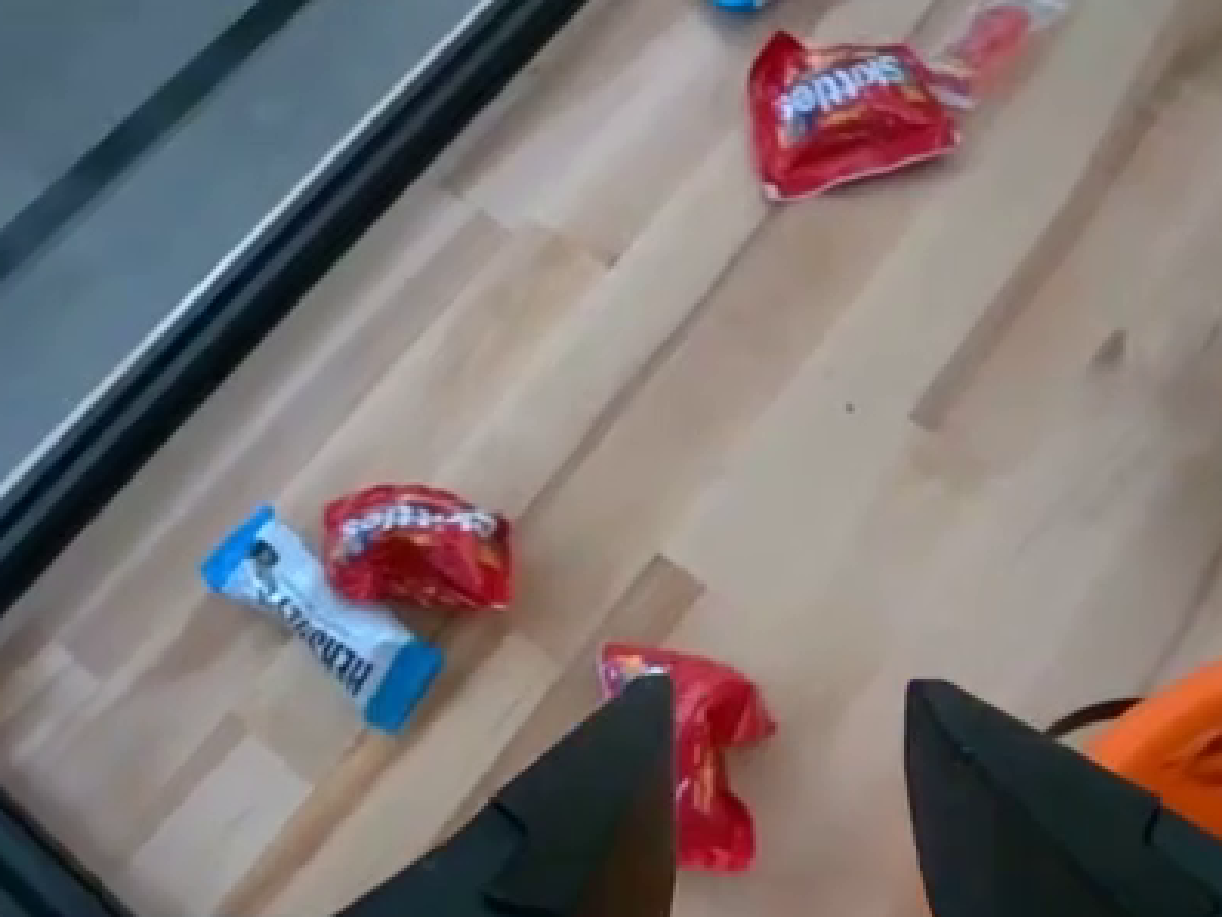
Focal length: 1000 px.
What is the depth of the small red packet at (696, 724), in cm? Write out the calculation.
Actual size ~ 7.2 cm
Edges: (663, 650), (755, 856)
Size in the image = sqrt((755 - 663)**2 + (856 - 650)**2) = 226 px
Distance = focal length * actual size / size in the image = 1000 * 7.2 / 226 = 31.9 cm
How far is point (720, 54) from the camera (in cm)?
43.1
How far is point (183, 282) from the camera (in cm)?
142.3
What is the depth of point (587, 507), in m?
0.367
